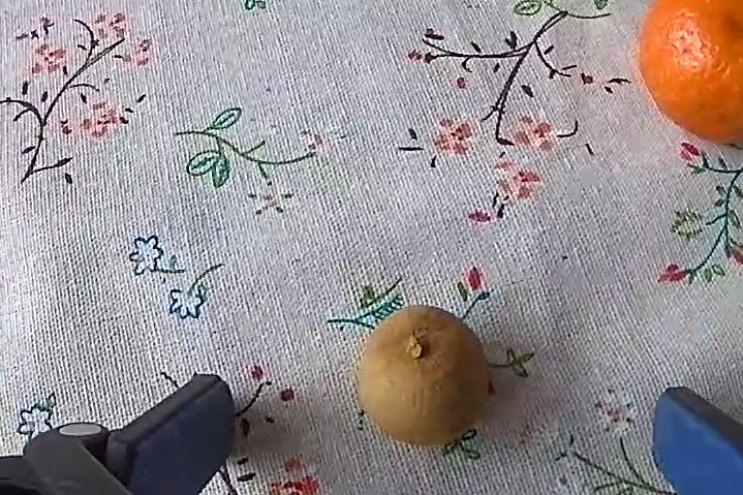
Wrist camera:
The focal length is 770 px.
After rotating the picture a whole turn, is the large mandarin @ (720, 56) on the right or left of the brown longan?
right
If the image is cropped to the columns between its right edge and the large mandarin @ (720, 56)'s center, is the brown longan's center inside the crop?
no
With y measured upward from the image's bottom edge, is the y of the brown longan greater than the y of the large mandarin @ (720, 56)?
no
